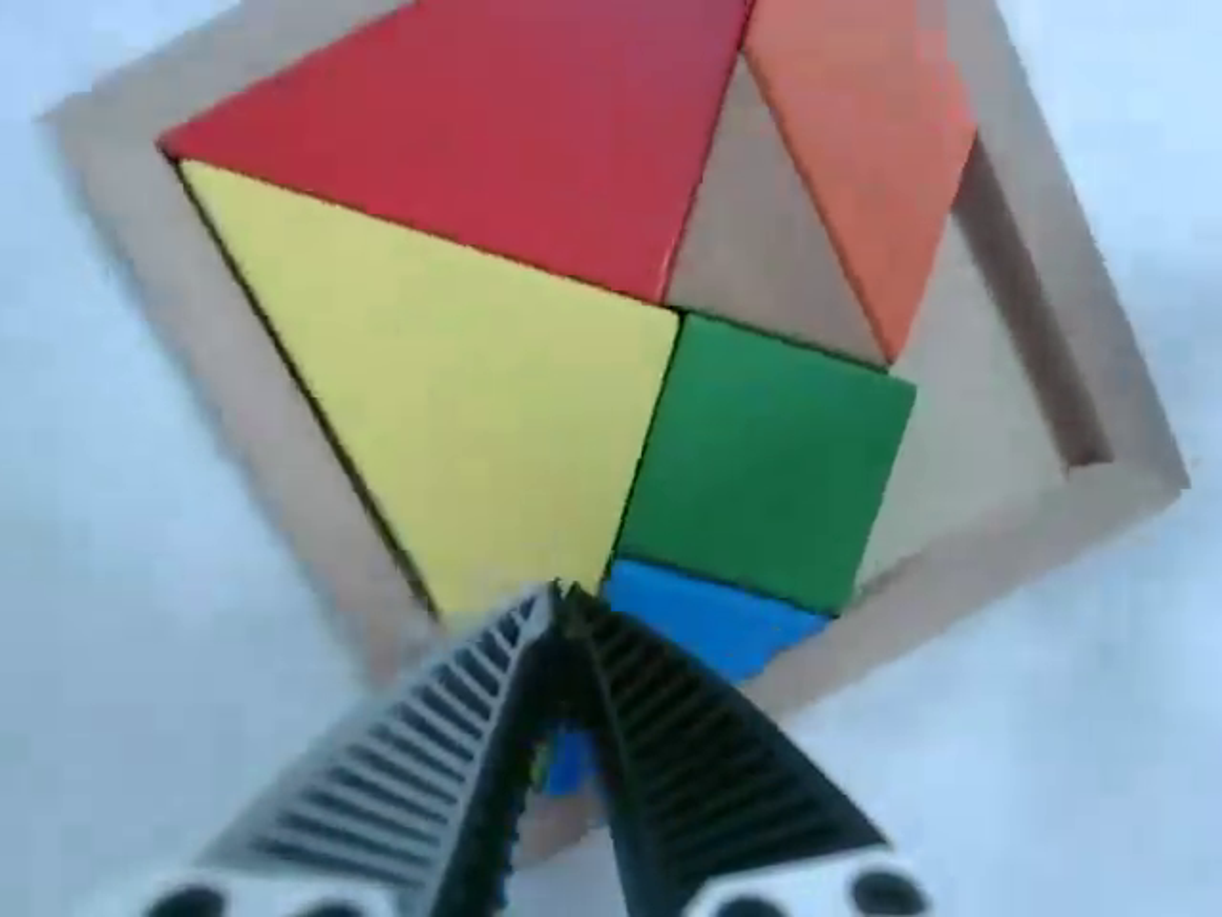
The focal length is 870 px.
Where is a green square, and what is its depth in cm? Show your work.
Pixel: (766, 461)
Edges: (729, 583), (802, 348)
Size in the image = √((802 − 729)² + (583 − 348)²) = 246 px
Real size ≈ 3.3 cm
Depth = focal length × real size ÷ size in the image = 870 × 3.3 ÷ 246 = 11.7 cm
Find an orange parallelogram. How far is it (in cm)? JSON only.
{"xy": [869, 134], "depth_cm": 11.4}
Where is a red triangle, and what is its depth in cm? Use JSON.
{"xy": [497, 115], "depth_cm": 10.8}
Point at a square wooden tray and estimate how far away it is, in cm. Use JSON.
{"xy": [1072, 344], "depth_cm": 12.0}
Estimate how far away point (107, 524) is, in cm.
11.7
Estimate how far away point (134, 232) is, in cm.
10.7
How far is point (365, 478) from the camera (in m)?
0.112
